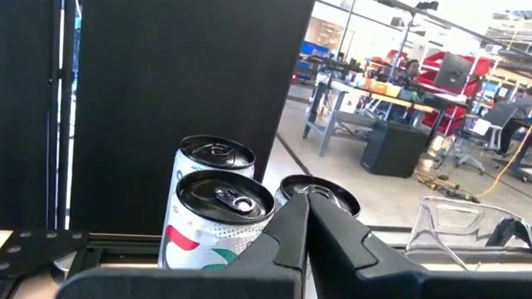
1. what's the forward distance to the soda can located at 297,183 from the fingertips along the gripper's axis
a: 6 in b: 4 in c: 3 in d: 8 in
b
